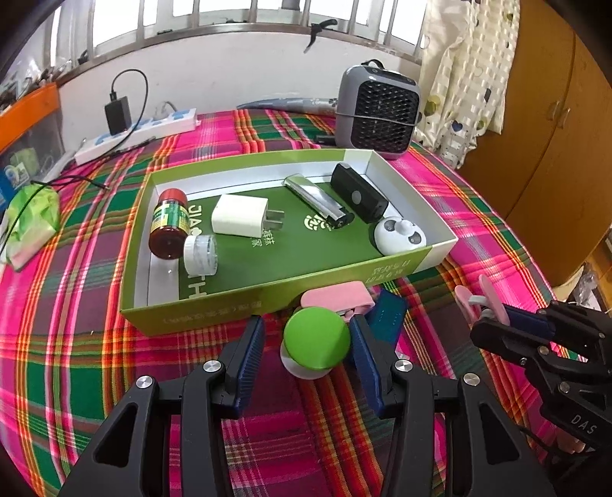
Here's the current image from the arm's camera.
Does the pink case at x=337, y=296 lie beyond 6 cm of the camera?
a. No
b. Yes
b
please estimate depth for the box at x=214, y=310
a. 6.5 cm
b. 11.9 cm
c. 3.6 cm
b
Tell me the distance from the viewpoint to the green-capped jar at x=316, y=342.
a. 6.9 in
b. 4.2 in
b
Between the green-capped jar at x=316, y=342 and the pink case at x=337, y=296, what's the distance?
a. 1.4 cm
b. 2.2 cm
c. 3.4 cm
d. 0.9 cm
c
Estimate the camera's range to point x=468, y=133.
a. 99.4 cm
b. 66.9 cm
b
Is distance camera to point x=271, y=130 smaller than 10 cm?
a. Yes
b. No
b
